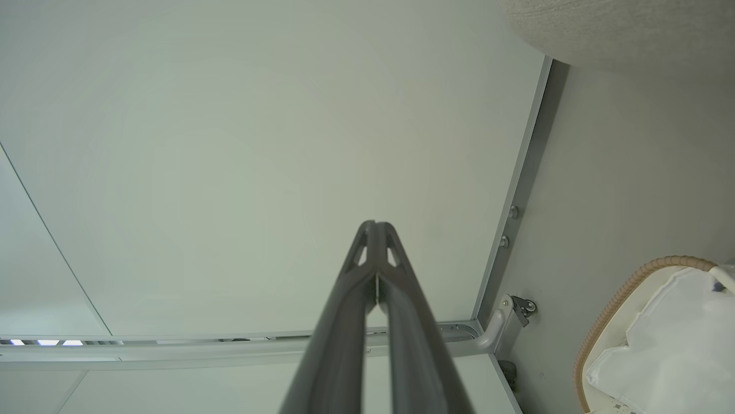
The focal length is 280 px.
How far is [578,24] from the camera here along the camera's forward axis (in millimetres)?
209

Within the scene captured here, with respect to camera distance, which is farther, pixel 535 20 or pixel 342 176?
pixel 342 176

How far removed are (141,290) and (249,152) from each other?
20.72 inches

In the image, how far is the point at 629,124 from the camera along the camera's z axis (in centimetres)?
47.3

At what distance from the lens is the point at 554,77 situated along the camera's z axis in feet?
2.109

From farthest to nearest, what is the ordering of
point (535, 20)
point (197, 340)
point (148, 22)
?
point (197, 340) > point (148, 22) > point (535, 20)

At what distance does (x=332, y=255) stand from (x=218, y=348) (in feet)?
1.426

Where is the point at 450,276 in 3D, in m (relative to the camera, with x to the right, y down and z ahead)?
(0.252, 0.213, 0.846)

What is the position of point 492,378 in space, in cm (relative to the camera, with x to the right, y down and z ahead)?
(33.8, 46.3, 74.4)

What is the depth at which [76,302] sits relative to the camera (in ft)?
2.432

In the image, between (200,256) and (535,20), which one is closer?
(535,20)

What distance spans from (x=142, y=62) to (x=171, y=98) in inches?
3.04

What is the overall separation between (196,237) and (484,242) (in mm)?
767

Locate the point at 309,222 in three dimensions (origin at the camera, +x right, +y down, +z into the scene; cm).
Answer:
(-14.7, 4.3, 71.8)

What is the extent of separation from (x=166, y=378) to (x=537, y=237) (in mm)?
1038

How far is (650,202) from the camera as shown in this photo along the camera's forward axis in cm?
44.1

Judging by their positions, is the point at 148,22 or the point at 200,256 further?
the point at 200,256

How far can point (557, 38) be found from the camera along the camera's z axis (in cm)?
24.7

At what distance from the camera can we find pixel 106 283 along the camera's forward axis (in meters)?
0.736

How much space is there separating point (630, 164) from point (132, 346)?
128.3 cm

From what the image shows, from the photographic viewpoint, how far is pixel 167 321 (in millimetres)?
832

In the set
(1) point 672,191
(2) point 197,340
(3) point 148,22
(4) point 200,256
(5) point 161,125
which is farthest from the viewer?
(2) point 197,340

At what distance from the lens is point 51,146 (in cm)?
55.6
